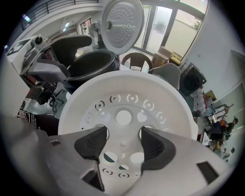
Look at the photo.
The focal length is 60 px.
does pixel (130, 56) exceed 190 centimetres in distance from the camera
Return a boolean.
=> False
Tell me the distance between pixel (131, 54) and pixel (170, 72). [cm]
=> 77.1
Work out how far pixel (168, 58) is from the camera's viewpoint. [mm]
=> 1549
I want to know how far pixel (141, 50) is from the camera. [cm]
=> 263.5
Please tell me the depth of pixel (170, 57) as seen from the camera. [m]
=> 1.559
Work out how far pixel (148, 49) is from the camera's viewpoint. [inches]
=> 94.5
